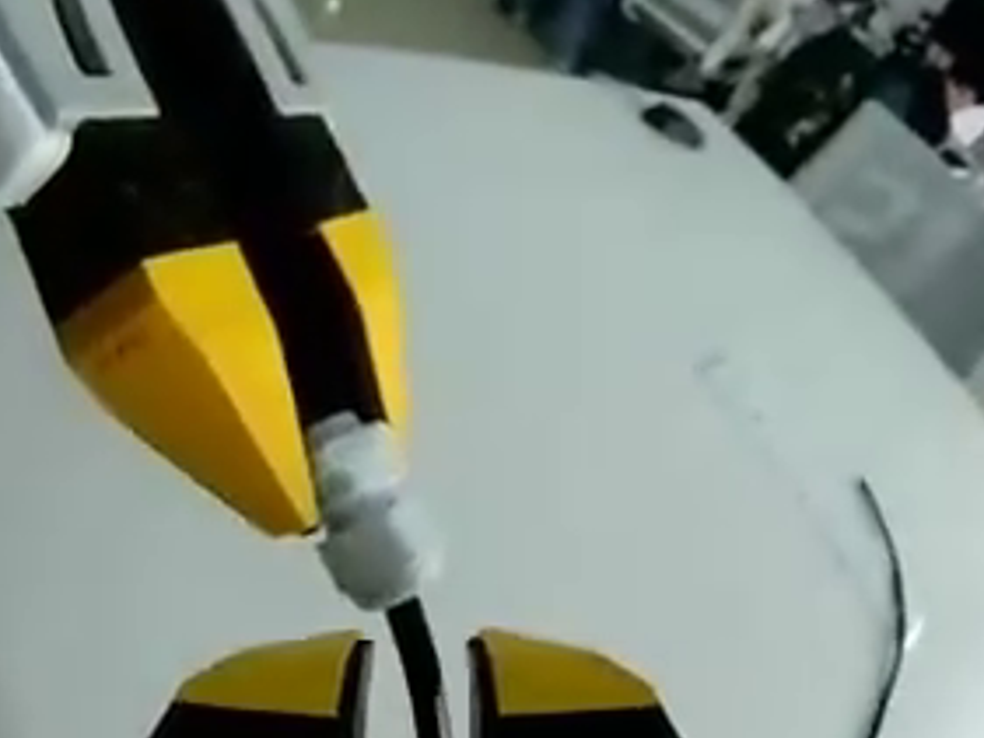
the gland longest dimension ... 0.032 metres
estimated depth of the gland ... 0.110 metres
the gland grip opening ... 0.016 metres
